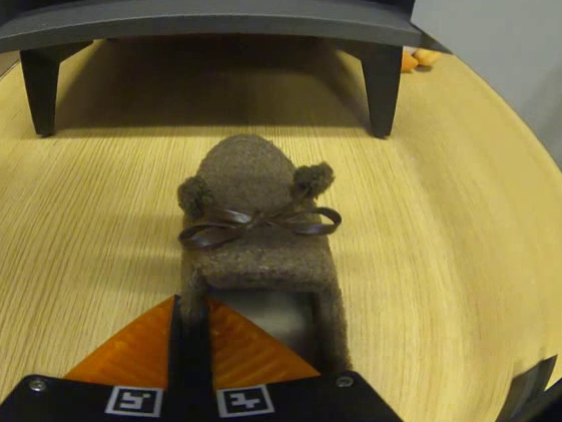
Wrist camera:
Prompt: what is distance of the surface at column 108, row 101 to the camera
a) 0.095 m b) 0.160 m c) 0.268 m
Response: c)

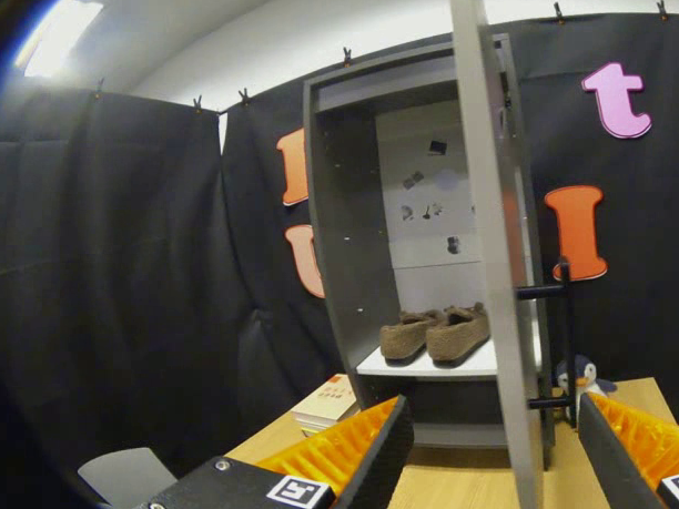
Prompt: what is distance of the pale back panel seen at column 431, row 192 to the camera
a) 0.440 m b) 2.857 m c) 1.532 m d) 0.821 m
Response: d)

